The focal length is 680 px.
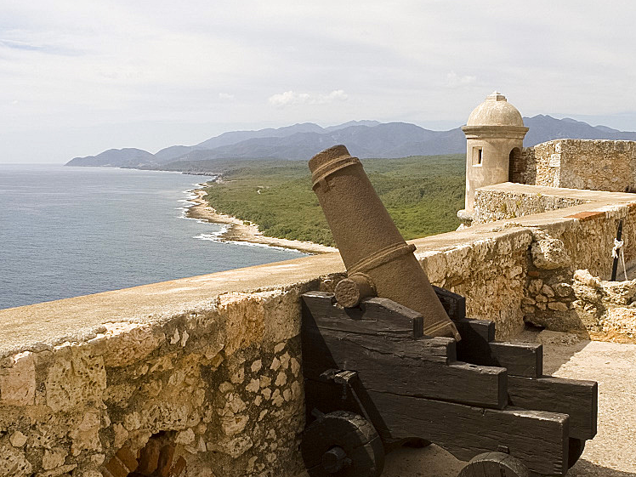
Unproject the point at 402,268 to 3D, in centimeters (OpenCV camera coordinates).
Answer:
(40, 14, 325)

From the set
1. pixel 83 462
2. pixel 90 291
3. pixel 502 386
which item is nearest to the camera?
pixel 83 462

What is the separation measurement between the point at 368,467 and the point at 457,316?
0.96 metres

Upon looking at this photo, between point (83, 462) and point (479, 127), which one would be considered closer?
point (83, 462)

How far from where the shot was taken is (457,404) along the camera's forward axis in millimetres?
2959

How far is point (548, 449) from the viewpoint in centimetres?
276

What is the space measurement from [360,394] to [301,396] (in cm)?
36

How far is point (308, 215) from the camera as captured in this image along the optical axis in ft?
222

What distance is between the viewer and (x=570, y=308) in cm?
590

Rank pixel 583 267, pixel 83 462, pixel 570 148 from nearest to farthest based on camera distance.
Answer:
pixel 83 462, pixel 583 267, pixel 570 148

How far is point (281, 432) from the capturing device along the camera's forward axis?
3318 millimetres

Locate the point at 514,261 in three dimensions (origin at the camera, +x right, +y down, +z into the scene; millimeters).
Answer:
(1699, 198, 5837)

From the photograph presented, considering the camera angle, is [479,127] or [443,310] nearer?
[443,310]

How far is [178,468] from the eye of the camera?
2.82 meters

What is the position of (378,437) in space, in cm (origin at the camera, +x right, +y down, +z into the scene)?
(28, 92, 312)

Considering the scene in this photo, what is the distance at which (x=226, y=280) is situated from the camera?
366 cm

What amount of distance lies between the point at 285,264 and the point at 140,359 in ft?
6.36

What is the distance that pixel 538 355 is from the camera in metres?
3.26

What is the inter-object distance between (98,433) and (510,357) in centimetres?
197

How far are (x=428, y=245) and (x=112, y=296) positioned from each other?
2528 millimetres

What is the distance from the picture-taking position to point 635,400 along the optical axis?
4.26 m

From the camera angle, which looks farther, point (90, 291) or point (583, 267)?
point (90, 291)

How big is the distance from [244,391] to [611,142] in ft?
54.1
